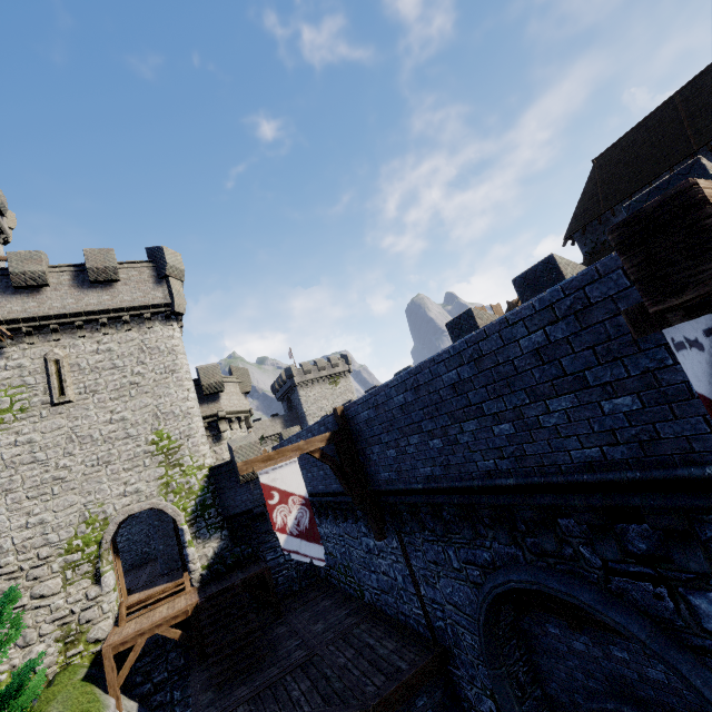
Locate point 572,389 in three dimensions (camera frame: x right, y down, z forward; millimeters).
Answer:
(2949, 462, 4852)

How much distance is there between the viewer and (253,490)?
1772cm

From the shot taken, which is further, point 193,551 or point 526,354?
point 193,551

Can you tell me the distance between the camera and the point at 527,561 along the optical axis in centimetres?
668

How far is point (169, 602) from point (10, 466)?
8.97 meters

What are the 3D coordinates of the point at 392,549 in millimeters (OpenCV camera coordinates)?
(1122, 5989, 11047)

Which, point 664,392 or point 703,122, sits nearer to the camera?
point 664,392

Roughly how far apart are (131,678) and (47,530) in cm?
687

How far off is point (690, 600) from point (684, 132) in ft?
106

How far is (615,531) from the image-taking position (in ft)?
17.0

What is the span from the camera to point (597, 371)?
4.53 m

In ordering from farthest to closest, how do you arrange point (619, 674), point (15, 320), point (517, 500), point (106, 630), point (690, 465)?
point (15, 320) > point (106, 630) > point (619, 674) > point (517, 500) > point (690, 465)

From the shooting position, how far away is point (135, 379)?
18328 millimetres

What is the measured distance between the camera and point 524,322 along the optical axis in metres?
5.27

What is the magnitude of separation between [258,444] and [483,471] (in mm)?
13819

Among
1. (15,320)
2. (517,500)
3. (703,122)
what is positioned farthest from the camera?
(703,122)

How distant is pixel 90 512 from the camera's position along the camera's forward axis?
1584 centimetres

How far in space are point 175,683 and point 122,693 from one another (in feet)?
6.08

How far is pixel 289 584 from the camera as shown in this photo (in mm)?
17422

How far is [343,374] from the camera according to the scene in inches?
2371

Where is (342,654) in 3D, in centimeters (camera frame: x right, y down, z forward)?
(-43, 913, 1088)

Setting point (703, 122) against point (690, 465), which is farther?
point (703, 122)

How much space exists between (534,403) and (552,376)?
1.76 feet
